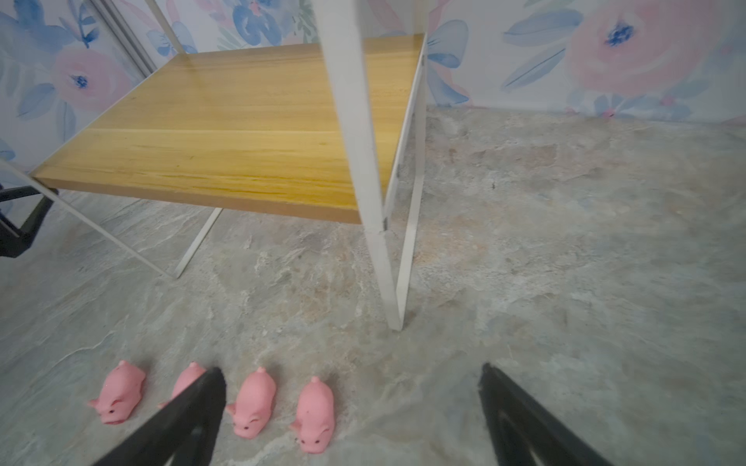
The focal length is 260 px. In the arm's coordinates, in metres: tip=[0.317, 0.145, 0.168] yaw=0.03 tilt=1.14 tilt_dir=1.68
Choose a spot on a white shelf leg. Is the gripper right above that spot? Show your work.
White shelf leg: at (338, 25)
Going straight down, the gripper lands at: (381, 420)
Offset right in the picture ≈ 0.011 m (measured parallel to the ground, though from here the point appears left of the landing spot)
Offset up in the picture ≈ 0.065 m
Picture right, in the arm's axes = (cos(yaw), sin(yaw)) = (cos(0.03), sin(0.03)) = (1.000, 0.030)
Picture up, in the arm's axes = (-sin(yaw), cos(yaw)) = (-0.030, 1.000)
Move = offset right * picture right + offset up * picture up = 0.011 * (1.000, 0.030) + 0.065 * (-0.030, 1.000) = (0.009, 0.065) m
Goal = tip + move = (0.317, 0.145) + (0.009, 0.065) = (0.326, 0.210) m
Distance to move = sqrt(0.009^2 + 0.065^2) = 0.066 m
Lined up (within 0.02 m)? 0.066 >= 0.02, so no
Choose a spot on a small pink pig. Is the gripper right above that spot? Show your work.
Small pink pig: at (120, 397)
Going straight down, the gripper lands at: (381, 420)
Offset right in the picture ≈ -0.238 m
Offset up in the picture ≈ 0.019 m
Picture right, in the arm's axes = (cos(yaw), sin(yaw)) = (cos(0.03), sin(0.03)) = (1.000, 0.030)
Picture up, in the arm's axes = (-sin(yaw), cos(yaw)) = (-0.030, 1.000)
Move = offset right * picture right + offset up * picture up = -0.238 * (1.000, 0.030) + 0.019 * (-0.030, 1.000) = (-0.239, 0.012) m
Goal = tip + move = (0.317, 0.145) + (-0.239, 0.012) = (0.078, 0.157) m
Distance to move = sqrt((-0.239)^2 + 0.012^2) = 0.239 m
Lined up (within 0.02 m)? 0.239 >= 0.02, so no
